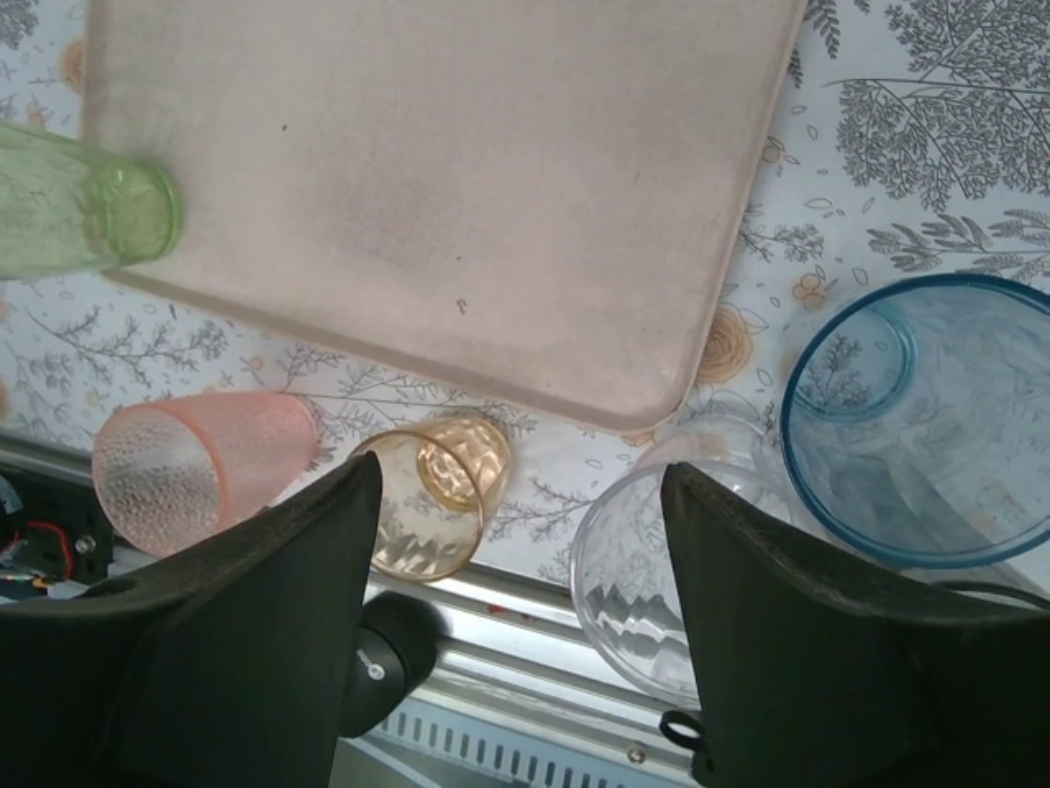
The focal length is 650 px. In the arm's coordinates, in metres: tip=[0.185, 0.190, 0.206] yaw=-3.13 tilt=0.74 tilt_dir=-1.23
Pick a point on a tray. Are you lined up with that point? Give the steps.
Tray: pixel (479, 196)
Going straight down, the gripper lands at: (633, 367)
Gap right in the image ≈ -0.081 m
Gap up in the image ≈ 0.087 m
Image right, in the arm's axes = (cos(yaw), sin(yaw)) = (cos(-3.13), sin(-3.13)) = (-1.000, -0.012)
Image up, in the arm's axes = (-sin(yaw), cos(yaw)) = (0.012, -1.000)
Move = gap right × image right + gap up × image up = -0.081 × (-1.000, -0.012) + 0.087 × (0.012, -1.000) = (0.082, -0.086) m
Goal = tip + move = (0.185, 0.190) + (0.082, -0.086) = (0.267, 0.104) m
Length of the move = √(0.082² + (-0.086)²) = 0.119 m
Lined up (within 0.02 m)? 0.119 ≥ 0.02, so no
